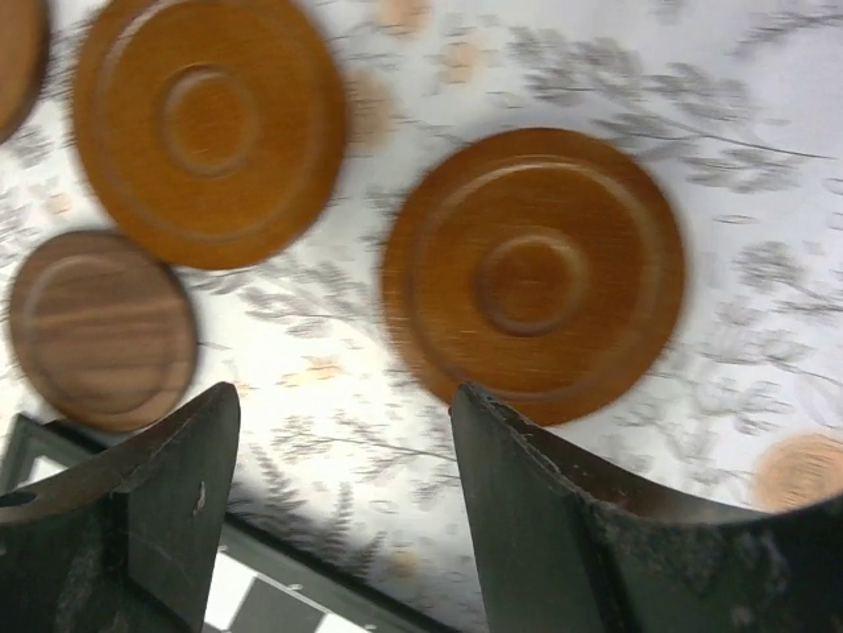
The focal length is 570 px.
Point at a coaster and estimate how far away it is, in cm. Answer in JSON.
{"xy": [534, 263], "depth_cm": 20.6}
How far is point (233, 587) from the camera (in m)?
0.246
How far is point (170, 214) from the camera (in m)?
0.223
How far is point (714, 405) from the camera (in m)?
0.214
